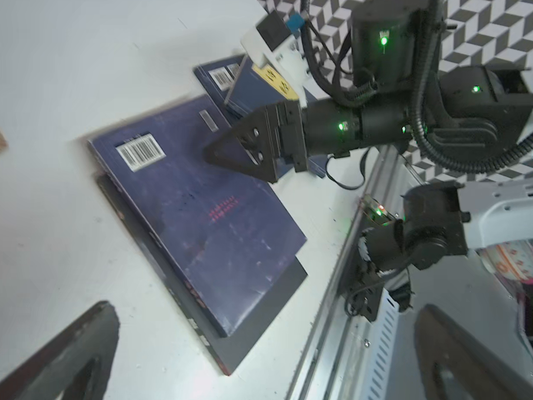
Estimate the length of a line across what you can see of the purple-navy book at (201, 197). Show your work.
Real size ≈ 21.7 cm
Edge pixels: (146, 117), (267, 291)
Size in pixels = √((267 - 146)² + (291 - 117)²) = 212 px
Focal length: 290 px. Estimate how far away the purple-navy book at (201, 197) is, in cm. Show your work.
Distance = focal length · real size / size in pixels = 290 · 21.7 / 212 = 29.7 cm
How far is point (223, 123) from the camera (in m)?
0.368
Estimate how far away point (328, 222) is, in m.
0.453
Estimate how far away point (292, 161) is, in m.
0.293
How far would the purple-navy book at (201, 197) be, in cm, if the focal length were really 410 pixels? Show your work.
Distance = focal length · real size / size in pixels = 410 · 21.7 / 212 = 42.0 cm
